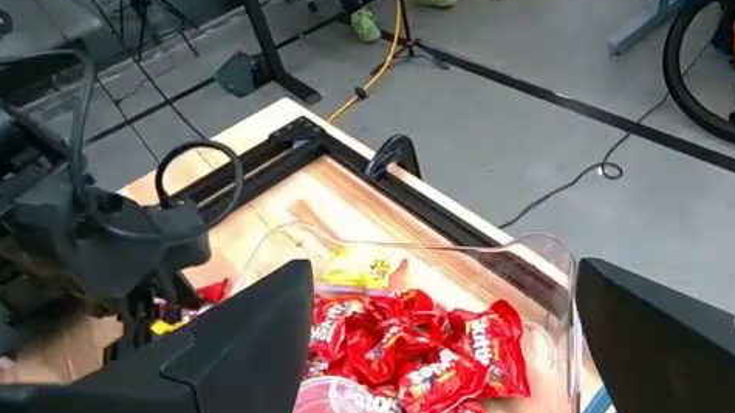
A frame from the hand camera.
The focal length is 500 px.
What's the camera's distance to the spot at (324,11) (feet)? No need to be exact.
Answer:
11 feet
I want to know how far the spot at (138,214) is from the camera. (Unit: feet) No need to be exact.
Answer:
1 foot
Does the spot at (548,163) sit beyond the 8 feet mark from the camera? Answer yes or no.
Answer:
No
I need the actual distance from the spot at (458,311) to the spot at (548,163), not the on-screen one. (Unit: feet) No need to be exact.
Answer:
5 feet
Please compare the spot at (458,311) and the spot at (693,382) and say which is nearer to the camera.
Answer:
The spot at (693,382)
